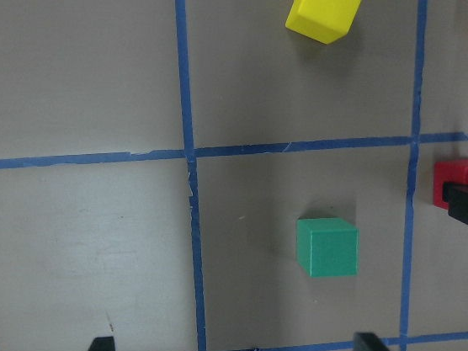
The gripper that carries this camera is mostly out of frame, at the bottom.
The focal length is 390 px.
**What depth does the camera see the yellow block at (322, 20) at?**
It's 34.7 cm away.

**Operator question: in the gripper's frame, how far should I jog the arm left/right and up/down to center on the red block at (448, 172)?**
To line the gripper up with the red block at (448, 172) in its own frame, it should move 24.6 cm to the right and 6.2 cm up.

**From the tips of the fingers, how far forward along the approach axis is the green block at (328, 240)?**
22.8 cm.

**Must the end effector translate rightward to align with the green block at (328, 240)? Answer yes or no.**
yes

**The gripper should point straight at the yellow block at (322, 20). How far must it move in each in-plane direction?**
The move is 9.4 cm to the right and 19.8 cm up.

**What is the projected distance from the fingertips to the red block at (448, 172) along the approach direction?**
26.0 cm more.

